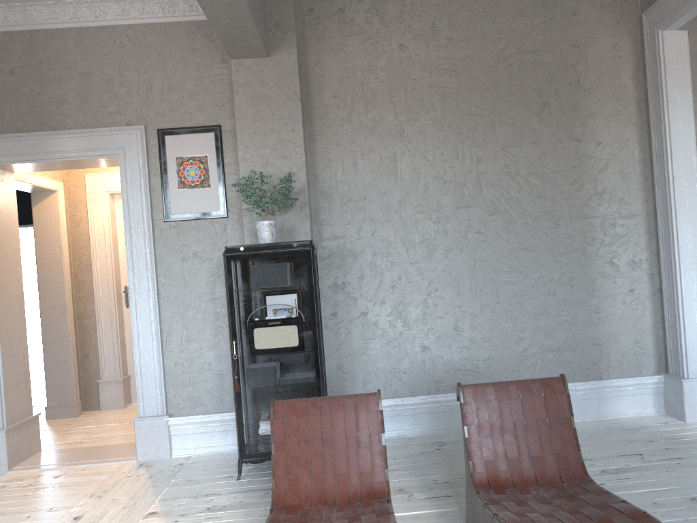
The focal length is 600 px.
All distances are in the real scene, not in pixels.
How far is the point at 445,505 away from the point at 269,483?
115cm

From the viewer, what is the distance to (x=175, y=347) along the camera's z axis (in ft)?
14.3

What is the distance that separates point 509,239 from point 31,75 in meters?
3.66

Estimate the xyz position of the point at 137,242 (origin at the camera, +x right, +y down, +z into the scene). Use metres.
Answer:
(-1.71, -0.13, 4.34)

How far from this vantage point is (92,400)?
20.0 ft

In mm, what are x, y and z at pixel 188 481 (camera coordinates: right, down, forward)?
(-1182, 1392, 3824)

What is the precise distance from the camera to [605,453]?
12.3 feet

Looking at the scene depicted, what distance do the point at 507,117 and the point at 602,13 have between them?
3.50ft

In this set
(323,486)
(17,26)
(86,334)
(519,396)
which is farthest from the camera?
(86,334)

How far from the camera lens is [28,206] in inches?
351

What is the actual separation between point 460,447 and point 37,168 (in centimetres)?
372

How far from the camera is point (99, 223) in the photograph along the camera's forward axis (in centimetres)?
611

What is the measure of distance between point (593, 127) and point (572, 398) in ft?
6.64

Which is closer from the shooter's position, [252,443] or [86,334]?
[252,443]

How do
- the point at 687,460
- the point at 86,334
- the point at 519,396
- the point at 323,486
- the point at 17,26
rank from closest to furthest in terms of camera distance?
the point at 323,486 < the point at 519,396 < the point at 687,460 < the point at 17,26 < the point at 86,334

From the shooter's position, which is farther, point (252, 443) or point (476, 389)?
point (252, 443)

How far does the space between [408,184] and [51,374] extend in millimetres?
4025

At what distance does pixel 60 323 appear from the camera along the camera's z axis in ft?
19.2

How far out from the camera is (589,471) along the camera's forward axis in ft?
11.4

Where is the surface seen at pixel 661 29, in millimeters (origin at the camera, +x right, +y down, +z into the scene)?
(2031, -1638, 4260)

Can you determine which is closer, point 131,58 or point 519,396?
point 519,396

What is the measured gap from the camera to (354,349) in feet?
14.5

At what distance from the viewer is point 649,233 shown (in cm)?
454
